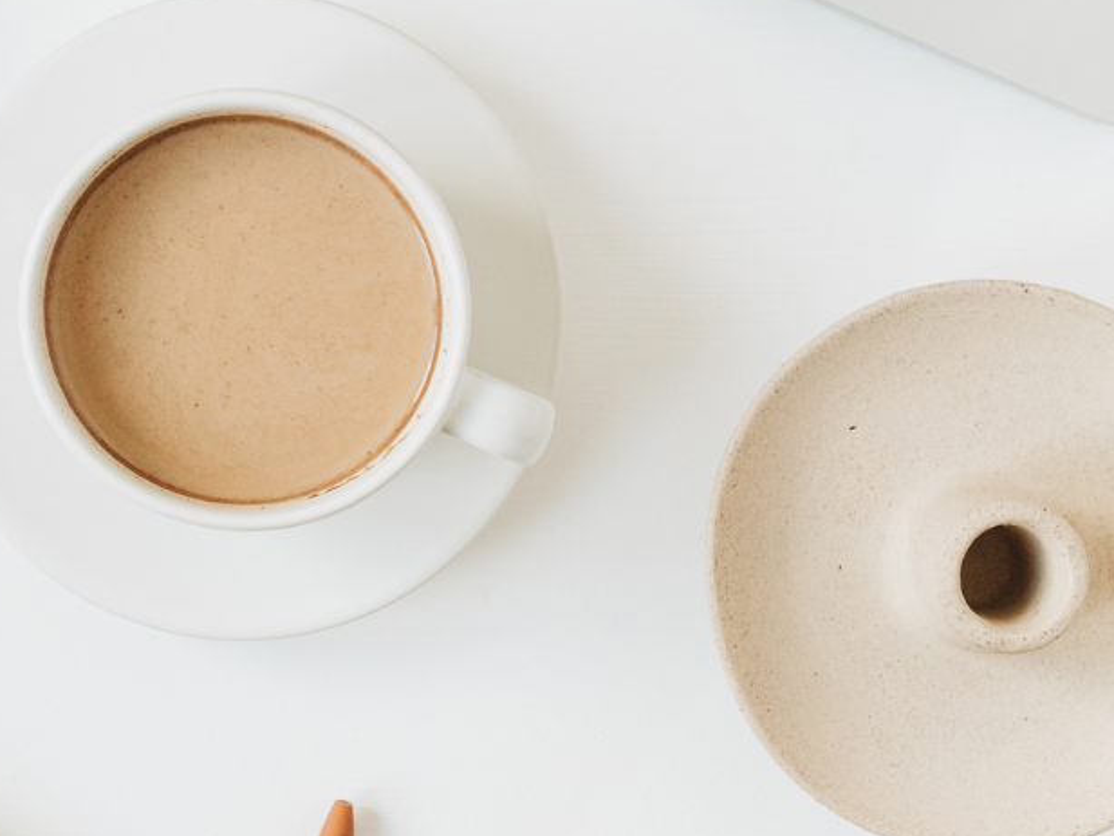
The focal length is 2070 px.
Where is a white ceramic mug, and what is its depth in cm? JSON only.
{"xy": [445, 383], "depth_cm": 42.1}
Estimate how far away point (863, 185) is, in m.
0.494
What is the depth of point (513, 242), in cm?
46.7
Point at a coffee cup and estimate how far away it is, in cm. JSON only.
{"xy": [251, 313], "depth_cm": 45.3}
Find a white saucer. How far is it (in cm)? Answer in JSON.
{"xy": [29, 443], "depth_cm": 47.0}
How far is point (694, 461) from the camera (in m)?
0.492
